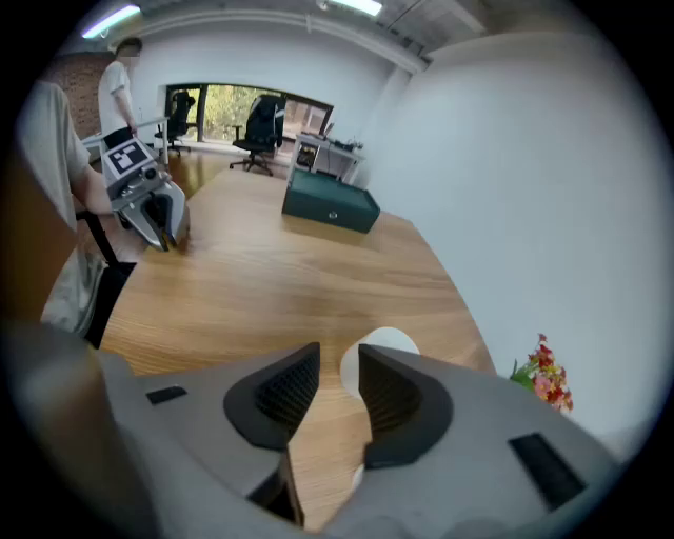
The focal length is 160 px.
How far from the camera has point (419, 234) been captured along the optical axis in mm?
637

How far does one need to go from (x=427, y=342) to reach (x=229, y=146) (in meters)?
4.24

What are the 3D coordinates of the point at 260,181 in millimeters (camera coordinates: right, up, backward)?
(-237, 272, -441)

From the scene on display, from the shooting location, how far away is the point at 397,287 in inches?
13.41

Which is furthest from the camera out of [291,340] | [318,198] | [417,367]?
[318,198]

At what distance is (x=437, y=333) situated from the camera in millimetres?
294

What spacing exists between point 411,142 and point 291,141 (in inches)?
100.47

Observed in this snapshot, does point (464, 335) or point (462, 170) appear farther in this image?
point (462, 170)

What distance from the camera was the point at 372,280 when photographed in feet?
1.06

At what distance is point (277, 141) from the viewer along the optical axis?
213.8 centimetres

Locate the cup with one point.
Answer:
(390, 340)

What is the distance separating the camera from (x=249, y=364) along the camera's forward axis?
65 mm

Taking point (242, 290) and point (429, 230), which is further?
point (429, 230)

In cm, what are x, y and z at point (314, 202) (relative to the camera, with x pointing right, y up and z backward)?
(-5.1, 15.5, -36.2)

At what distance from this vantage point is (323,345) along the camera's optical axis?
0.20 metres

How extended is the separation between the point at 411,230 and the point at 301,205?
0.48 meters

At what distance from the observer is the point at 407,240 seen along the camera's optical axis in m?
0.54

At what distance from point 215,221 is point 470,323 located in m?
0.70
